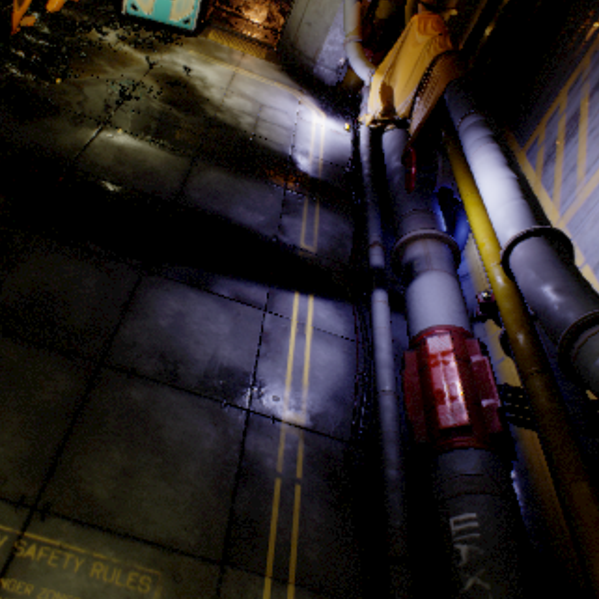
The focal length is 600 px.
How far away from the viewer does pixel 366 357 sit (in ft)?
23.3

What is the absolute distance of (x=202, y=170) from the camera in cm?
893

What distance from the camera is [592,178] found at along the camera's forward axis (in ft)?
22.9

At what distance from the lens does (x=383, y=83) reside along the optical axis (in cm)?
1169

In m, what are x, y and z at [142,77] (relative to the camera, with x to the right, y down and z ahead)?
(-2.94, -4.15, 10.55)

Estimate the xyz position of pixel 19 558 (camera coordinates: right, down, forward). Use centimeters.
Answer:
(-198, 179, 429)

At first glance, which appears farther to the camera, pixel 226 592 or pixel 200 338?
pixel 200 338

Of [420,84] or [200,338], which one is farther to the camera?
[420,84]

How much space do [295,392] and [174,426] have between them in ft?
4.62

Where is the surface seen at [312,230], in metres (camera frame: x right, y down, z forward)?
(0.17, -1.06, 8.84)

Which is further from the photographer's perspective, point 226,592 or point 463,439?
point 463,439

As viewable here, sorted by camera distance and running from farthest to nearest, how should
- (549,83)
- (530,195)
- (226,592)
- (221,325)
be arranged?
1. (549,83)
2. (221,325)
3. (530,195)
4. (226,592)

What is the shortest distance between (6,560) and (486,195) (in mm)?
5556

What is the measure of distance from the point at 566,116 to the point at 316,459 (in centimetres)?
555

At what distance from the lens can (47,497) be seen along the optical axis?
4658 millimetres

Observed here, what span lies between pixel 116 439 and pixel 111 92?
6721 mm

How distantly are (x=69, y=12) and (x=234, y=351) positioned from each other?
8.86m

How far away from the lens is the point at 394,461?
19.2ft

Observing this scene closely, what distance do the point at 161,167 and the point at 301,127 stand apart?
380 centimetres

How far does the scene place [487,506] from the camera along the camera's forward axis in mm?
5260

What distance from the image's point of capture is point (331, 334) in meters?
7.29

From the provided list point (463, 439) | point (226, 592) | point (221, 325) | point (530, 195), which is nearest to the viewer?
point (226, 592)

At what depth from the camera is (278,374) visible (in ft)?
21.3
